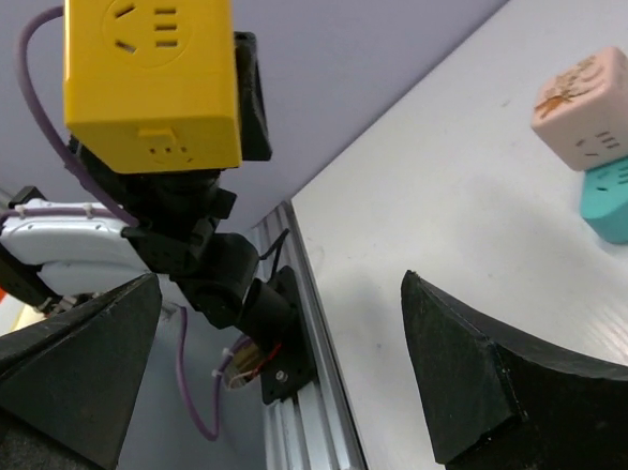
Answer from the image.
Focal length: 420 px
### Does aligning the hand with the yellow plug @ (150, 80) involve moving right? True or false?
false

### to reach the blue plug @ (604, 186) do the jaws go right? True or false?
true

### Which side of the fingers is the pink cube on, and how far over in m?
The arm's lateral step to align the jaws with the pink cube is 0.196 m right.

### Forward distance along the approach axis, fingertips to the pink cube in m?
Projected onto the approach axis, the distance from the fingertips to the pink cube comes to 0.164 m.

